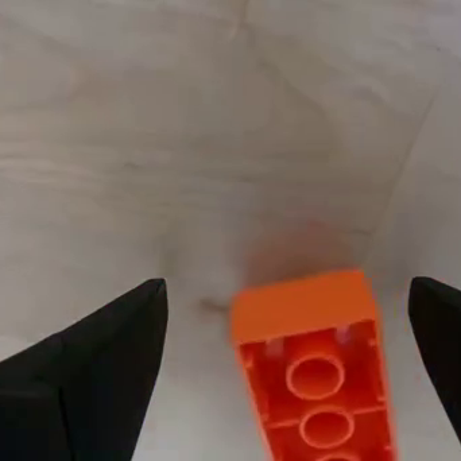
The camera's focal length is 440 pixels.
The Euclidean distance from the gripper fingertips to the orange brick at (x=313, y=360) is 17 millimeters.
